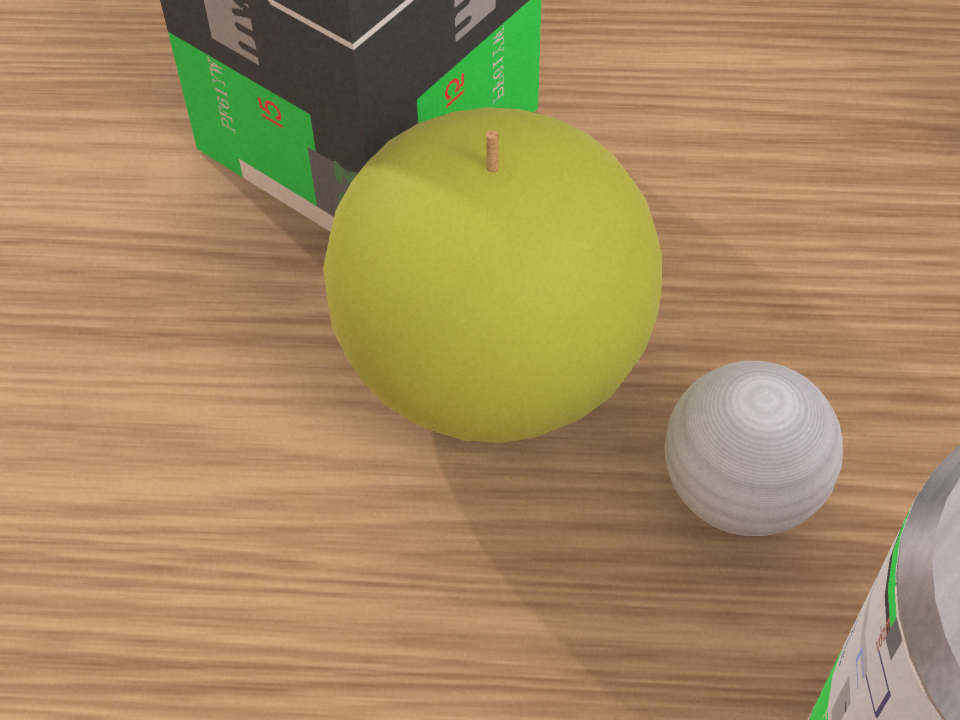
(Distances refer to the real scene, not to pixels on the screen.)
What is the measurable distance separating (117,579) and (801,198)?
0.683 feet

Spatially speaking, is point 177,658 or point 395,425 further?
point 395,425

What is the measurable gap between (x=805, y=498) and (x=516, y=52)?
150 mm

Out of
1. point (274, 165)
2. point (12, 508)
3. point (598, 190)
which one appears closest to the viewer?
point (598, 190)

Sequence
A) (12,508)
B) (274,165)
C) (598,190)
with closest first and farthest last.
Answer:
1. (598,190)
2. (12,508)
3. (274,165)

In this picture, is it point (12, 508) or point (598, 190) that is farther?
point (12, 508)

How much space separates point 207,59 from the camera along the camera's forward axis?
0.36 metres

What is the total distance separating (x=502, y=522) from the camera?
331 millimetres

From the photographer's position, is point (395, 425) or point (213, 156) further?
point (213, 156)

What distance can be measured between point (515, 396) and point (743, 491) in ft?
0.17

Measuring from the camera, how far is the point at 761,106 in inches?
16.16

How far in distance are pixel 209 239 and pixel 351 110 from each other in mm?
71

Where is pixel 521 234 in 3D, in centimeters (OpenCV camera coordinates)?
(0.9, -2.6, 29.2)

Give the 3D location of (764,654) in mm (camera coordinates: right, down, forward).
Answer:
(63, 65, 311)

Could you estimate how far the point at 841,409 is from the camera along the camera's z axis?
34.9 cm

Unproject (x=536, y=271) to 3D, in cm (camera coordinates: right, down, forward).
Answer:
(1.2, -1.8, 29.1)

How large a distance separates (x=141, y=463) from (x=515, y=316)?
109mm

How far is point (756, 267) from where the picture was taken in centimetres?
37.5

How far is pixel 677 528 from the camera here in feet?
1.08

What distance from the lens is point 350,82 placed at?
32.6 cm

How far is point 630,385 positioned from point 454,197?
83mm

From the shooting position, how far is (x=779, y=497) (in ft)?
0.99

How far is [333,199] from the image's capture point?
0.37 metres
